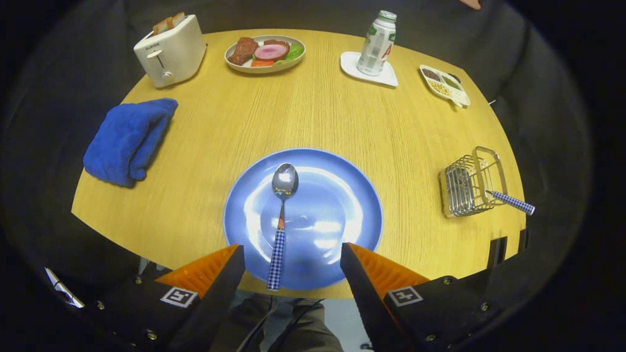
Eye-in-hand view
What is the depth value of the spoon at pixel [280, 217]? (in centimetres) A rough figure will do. 25 cm.
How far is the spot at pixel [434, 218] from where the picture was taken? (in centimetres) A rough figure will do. 28 cm.
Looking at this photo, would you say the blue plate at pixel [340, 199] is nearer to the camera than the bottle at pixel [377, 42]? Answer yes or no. Yes.
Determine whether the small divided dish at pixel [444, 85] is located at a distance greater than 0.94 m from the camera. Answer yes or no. No.
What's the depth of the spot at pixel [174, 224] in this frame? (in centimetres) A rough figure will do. 24 cm.
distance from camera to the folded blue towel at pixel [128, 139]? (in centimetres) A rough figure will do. 21 cm.
